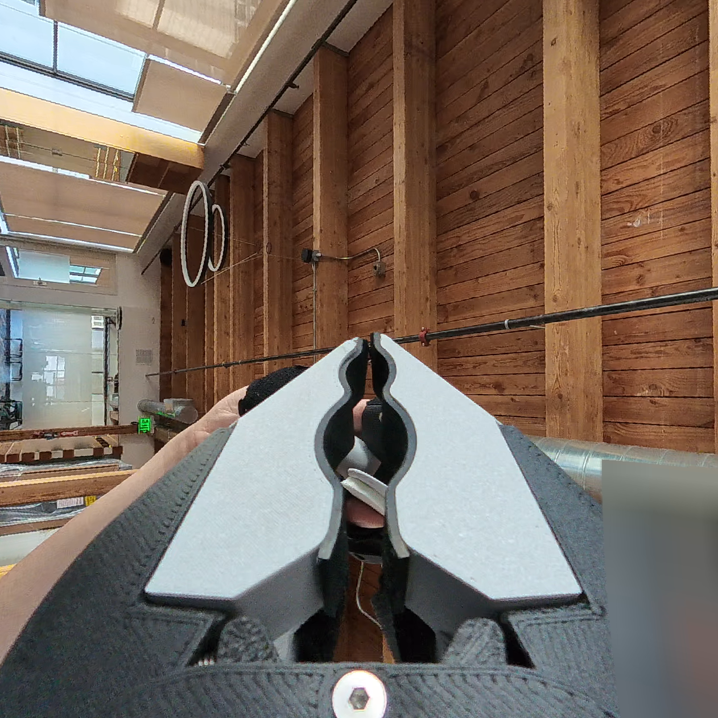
| distance camera to point 657,181 (centimetres) | 215 |
| farther from camera (point 461,194 vs point 689,124) | point 461,194 |
| farther from camera (point 298,19 vs point 702,317) | point 298,19 |
| point 589,301 distance from lens (centimetres) | 226 |
